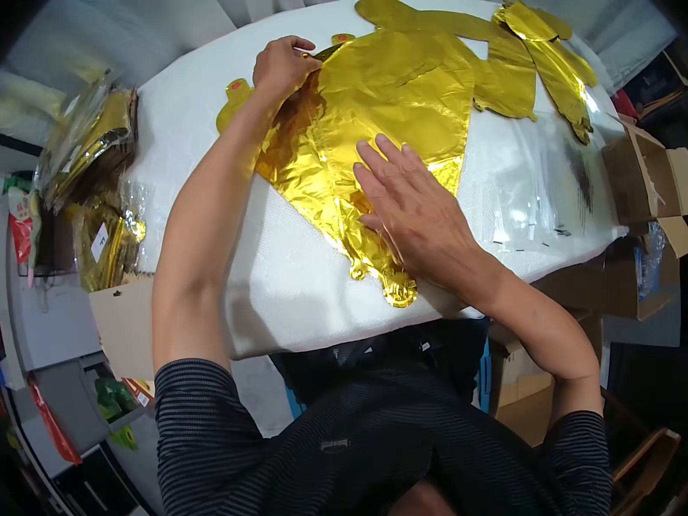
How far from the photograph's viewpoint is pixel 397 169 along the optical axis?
24.8 centimetres

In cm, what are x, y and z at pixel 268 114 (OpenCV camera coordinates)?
(-8.7, -16.7, 26.6)

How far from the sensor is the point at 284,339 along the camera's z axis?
0.324m

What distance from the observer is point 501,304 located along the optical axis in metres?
0.235

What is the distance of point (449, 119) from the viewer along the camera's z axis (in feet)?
1.032

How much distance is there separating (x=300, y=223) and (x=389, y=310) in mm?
154

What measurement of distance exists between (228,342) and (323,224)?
0.679ft

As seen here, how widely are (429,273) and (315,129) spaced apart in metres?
0.241

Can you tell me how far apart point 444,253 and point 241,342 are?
274 millimetres

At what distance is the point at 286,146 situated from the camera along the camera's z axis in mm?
351

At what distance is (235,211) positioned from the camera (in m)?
0.265

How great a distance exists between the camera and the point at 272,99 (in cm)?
26.1

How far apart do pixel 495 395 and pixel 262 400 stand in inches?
38.87

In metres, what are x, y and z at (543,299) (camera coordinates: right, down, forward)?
(0.220, 0.042, 0.229)

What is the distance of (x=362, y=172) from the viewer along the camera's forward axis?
0.873ft

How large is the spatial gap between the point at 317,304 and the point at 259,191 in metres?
0.166

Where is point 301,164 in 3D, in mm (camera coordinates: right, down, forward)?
(-56, -124, 330)

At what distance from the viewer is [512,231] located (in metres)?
0.304
